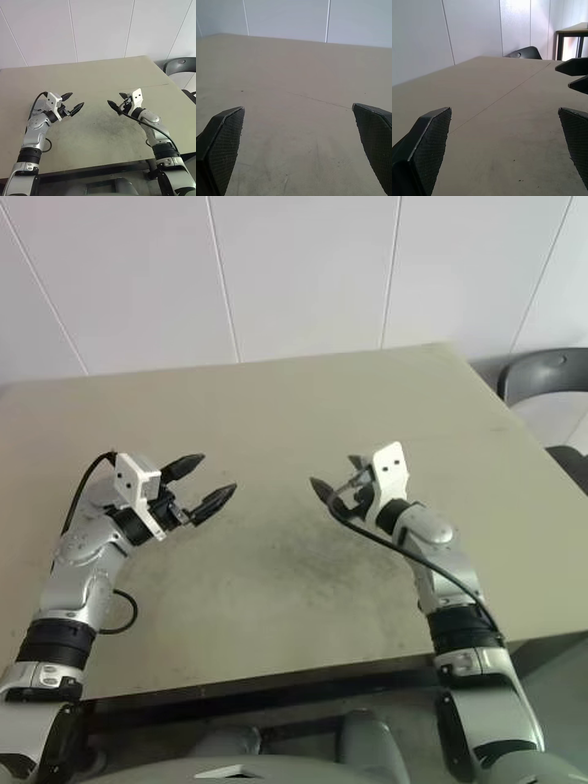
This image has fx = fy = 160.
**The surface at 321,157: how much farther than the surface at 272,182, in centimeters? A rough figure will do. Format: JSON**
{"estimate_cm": 3}

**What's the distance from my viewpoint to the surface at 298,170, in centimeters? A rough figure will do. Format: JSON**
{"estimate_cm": 18}

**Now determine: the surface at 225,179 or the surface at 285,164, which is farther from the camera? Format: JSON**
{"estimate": "surface at 285,164"}

